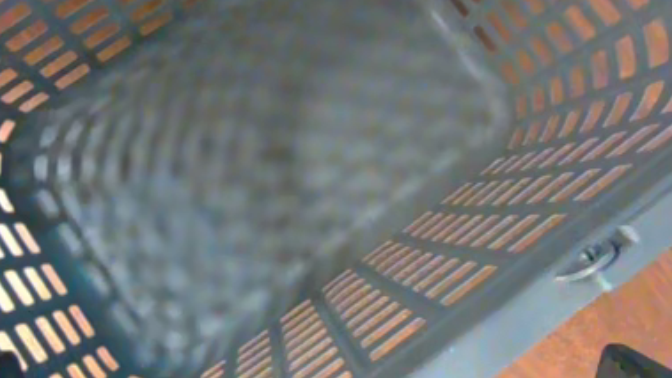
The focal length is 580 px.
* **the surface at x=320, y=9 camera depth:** 46.2 centimeters.
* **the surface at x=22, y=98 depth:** 40.1 centimeters.
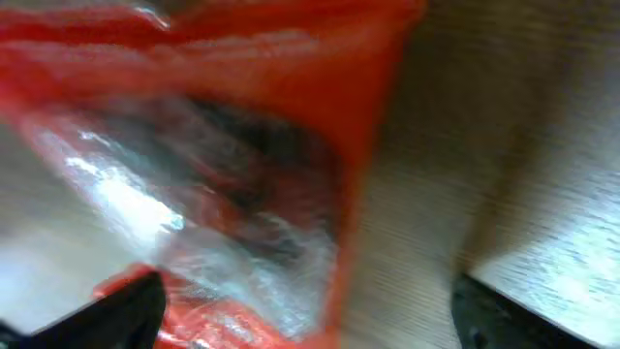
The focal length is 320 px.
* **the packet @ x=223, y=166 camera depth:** 11.4 centimeters.
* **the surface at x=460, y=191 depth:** 8.5 centimeters.
